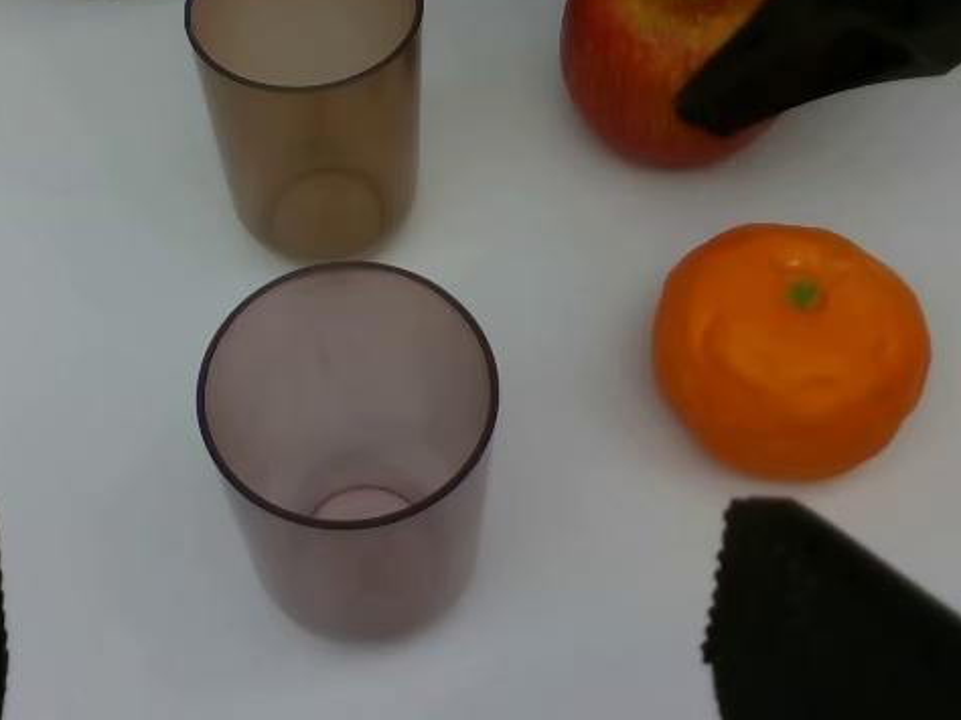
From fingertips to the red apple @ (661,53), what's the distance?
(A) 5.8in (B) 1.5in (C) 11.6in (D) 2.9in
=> (C) 11.6in
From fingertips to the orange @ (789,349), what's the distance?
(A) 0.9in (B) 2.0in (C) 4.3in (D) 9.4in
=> (D) 9.4in
